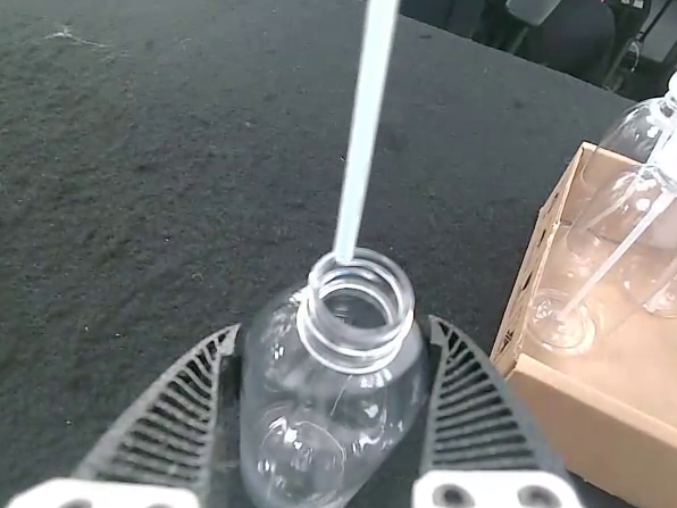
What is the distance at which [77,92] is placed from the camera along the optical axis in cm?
30.7

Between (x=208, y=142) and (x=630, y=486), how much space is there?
26.2 centimetres

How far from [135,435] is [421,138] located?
0.264m

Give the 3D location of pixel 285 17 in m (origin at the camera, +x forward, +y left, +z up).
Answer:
(0.380, 0.039, 0.175)

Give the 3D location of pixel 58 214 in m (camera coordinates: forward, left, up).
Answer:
(0.256, 0.139, 0.020)

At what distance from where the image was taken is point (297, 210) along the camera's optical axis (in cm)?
27.3

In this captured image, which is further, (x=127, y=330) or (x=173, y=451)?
(x=127, y=330)

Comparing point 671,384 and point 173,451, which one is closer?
point 173,451

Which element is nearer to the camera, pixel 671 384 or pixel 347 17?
pixel 671 384

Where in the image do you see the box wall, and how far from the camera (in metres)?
[586,416], 0.197 metres

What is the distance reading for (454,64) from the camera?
0.367m

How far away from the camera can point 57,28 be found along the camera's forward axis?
0.344 m

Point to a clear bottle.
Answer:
(327, 416)

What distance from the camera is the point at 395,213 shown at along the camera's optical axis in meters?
0.279

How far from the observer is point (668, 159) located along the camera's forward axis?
0.184 m

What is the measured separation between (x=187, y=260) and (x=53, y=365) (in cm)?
7.1

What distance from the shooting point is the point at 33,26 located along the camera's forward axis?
1.120 ft

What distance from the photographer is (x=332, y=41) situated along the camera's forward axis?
368mm

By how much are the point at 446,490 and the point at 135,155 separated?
25.8 centimetres
